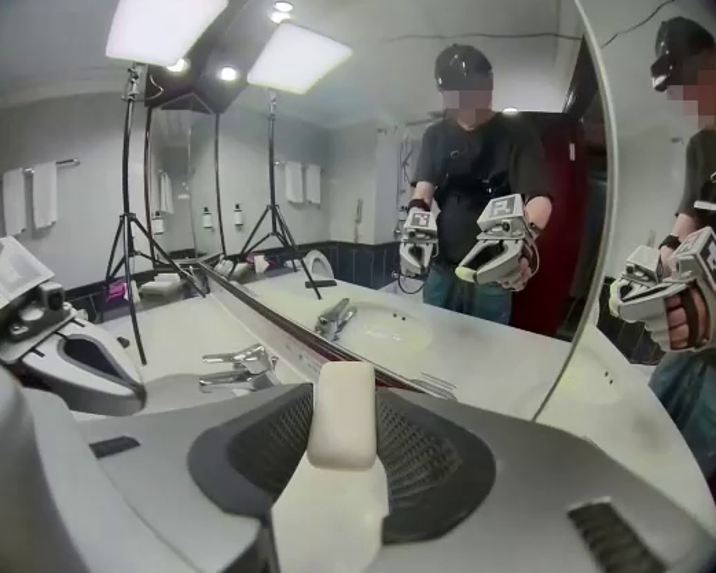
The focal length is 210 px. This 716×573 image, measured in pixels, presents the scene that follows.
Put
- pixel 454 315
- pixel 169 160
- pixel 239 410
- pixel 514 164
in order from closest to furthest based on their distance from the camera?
pixel 239 410 < pixel 514 164 < pixel 454 315 < pixel 169 160

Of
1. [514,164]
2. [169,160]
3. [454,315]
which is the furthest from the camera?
[169,160]

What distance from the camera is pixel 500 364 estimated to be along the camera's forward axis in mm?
501

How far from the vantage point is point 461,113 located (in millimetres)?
571

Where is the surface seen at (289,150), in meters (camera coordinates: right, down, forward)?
(-0.609, -1.231, 1.593)

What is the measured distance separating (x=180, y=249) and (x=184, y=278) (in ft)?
2.58

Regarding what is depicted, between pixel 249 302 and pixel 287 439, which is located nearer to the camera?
pixel 287 439

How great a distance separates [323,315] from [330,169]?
75.93 inches

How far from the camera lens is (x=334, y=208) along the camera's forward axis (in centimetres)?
206.4

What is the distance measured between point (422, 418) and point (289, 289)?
3.484ft

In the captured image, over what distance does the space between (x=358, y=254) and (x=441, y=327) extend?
149.5 cm

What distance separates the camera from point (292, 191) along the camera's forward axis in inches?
66.69

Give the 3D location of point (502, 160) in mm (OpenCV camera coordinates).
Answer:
(504, -428, 568)

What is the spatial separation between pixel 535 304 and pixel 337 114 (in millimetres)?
2232

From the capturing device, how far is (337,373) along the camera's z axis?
0.11m

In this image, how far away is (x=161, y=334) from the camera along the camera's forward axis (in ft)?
1.79

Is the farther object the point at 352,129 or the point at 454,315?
the point at 352,129

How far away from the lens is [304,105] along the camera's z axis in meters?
1.47

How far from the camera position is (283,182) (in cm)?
163.4

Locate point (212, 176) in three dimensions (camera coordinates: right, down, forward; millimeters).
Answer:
(-1060, -806, 1194)

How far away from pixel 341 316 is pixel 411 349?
23.0 cm

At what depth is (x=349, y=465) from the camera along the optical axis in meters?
0.09

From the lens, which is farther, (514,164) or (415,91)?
(415,91)
